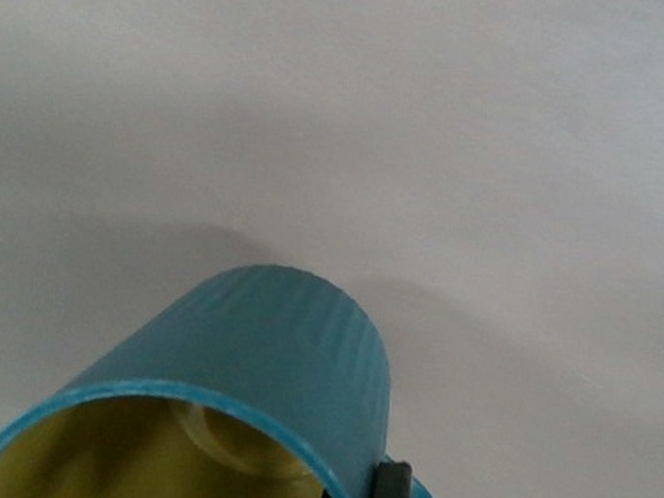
<question>Camera-to-spot at pixel column 114, row 108 range? Use mm.</question>
<answer>276 millimeters</answer>
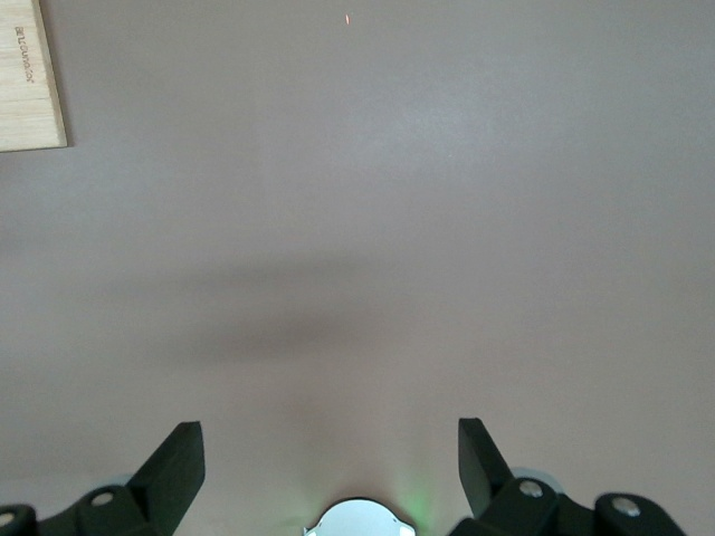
<question>Camera-to-spot at pixel column 461, row 323 range? Use mm.</question>
<answer>658 millimeters</answer>
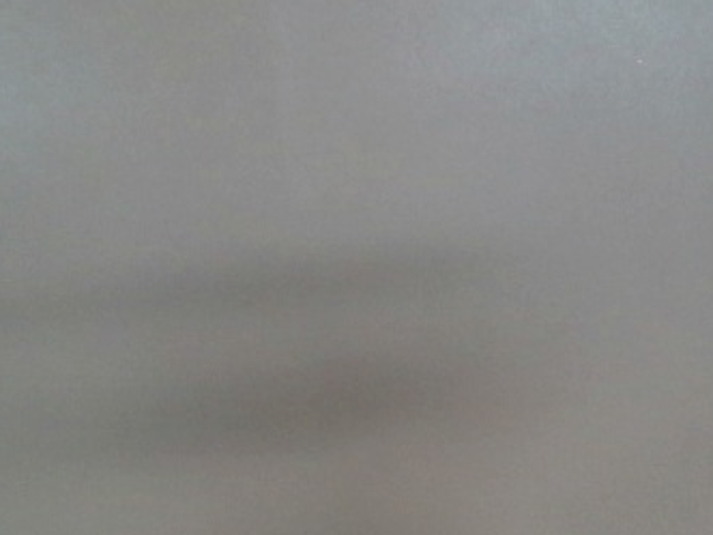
<question>Camera-to-spot at pixel column 56, row 74 range? Use mm.</question>
<answer>655 millimeters</answer>
